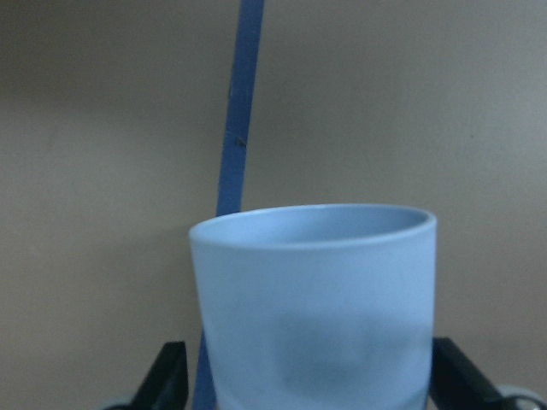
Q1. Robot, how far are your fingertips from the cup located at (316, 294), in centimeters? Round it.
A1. The fingertips are 4 centimeters from the cup located at (316, 294).

